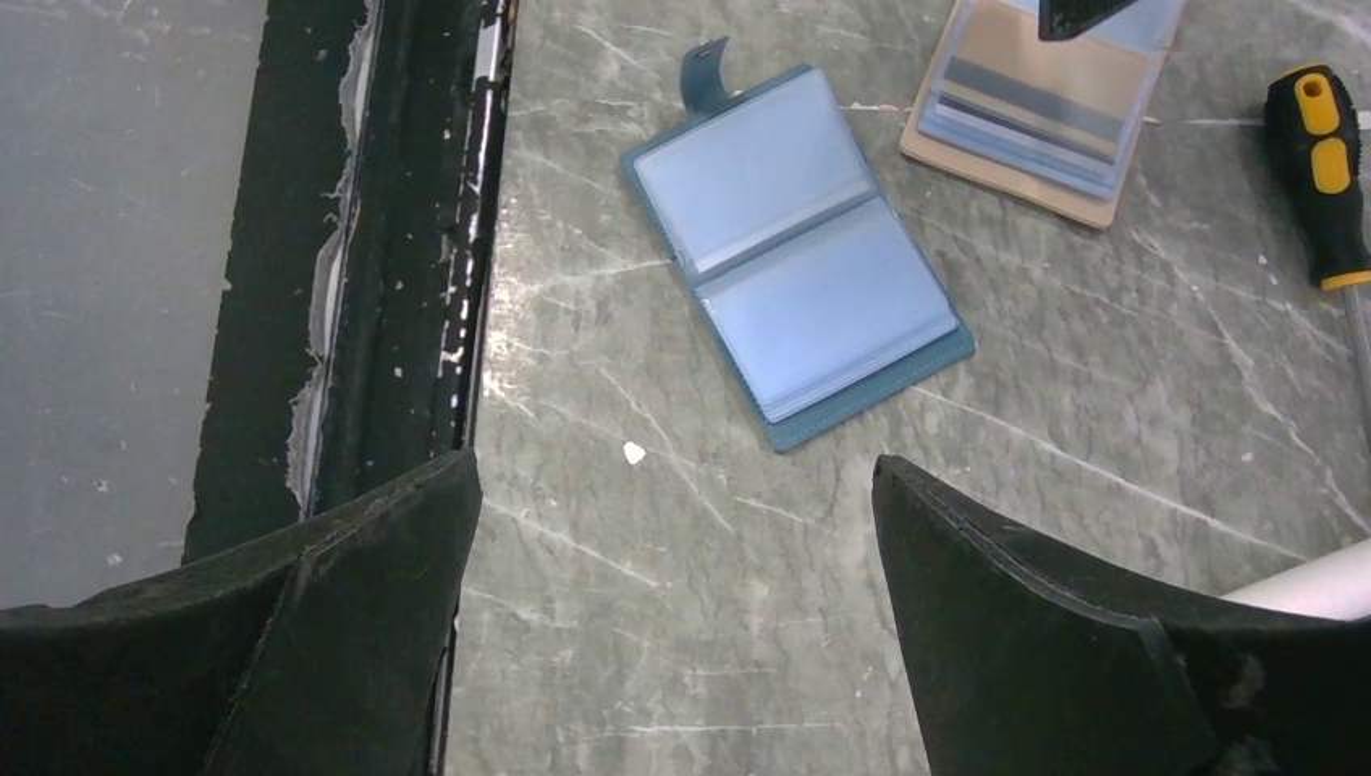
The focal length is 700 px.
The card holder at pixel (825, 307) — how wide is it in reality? roughly 10.1 centimeters
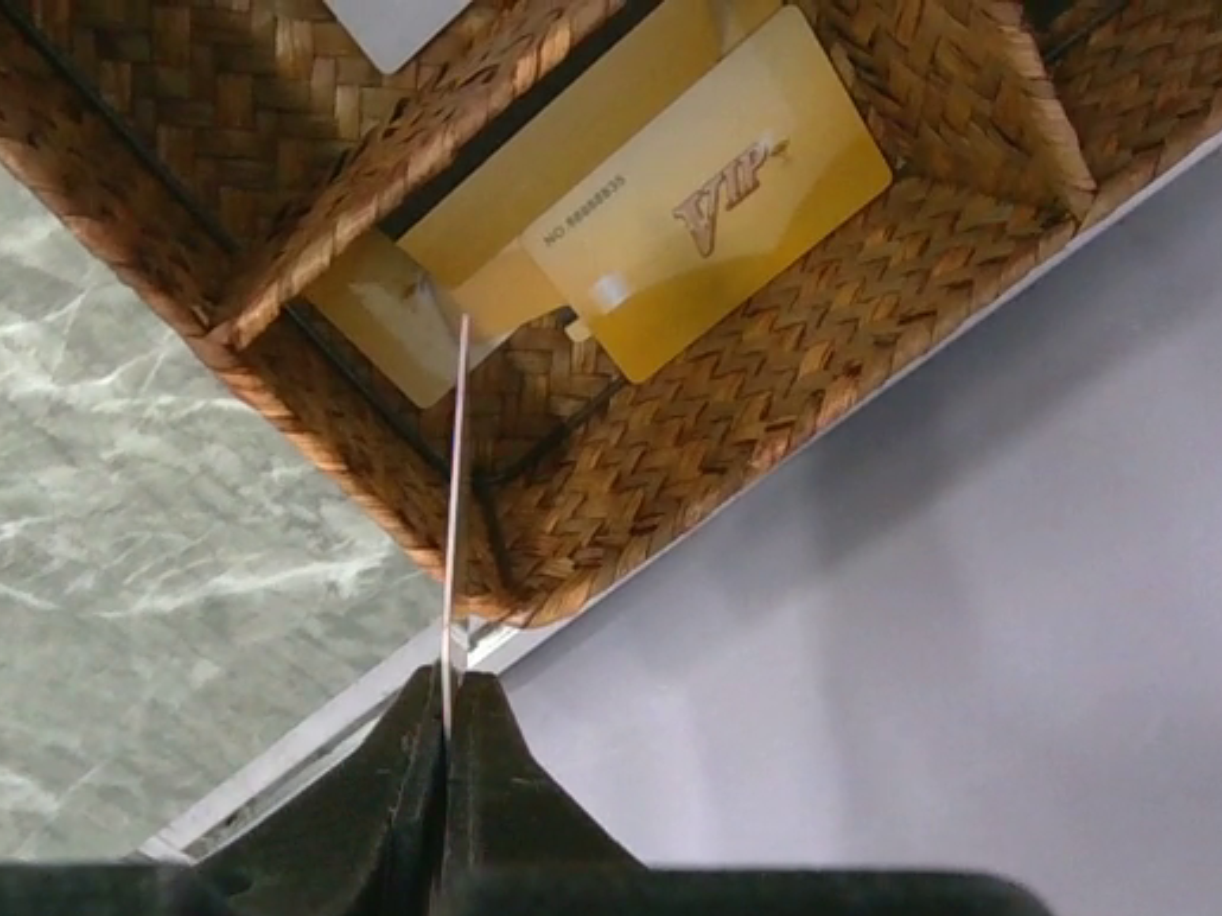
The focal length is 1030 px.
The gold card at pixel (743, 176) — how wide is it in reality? roughly 5.3 centimeters
